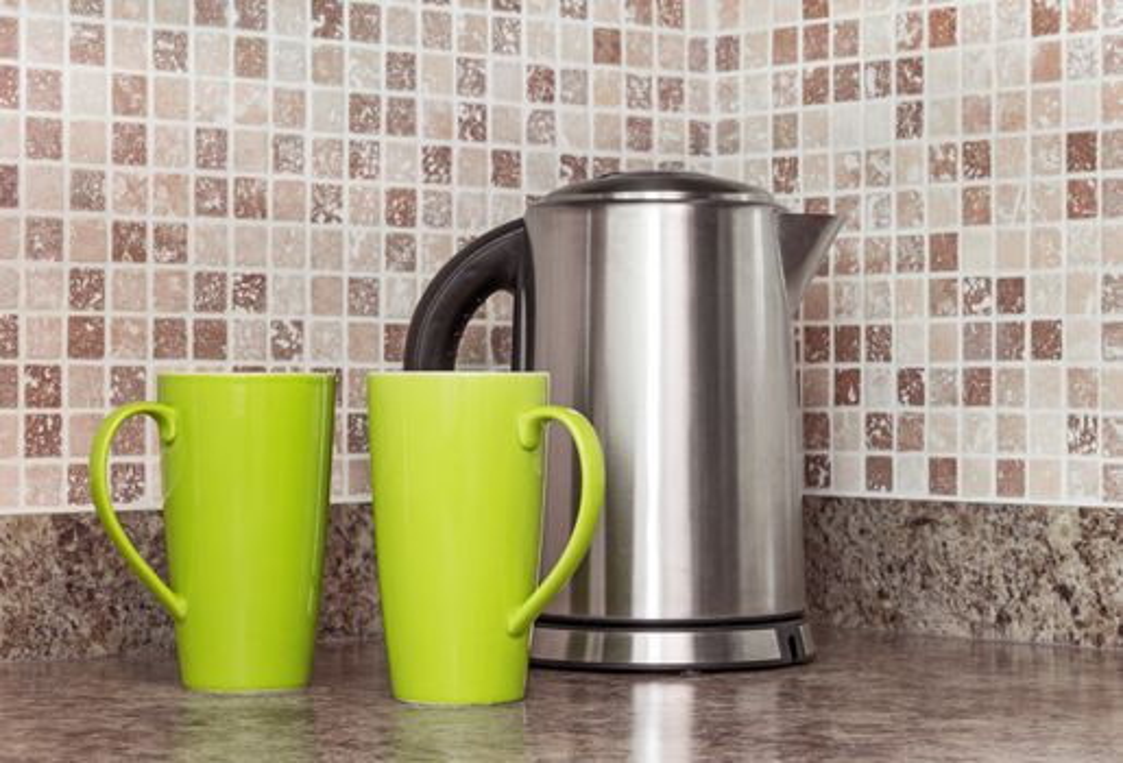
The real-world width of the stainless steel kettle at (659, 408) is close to 0.2 m.
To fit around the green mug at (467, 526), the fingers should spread 0.1 m.
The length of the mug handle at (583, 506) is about 0.1 m.
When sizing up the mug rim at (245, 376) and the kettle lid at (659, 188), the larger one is the kettle lid.
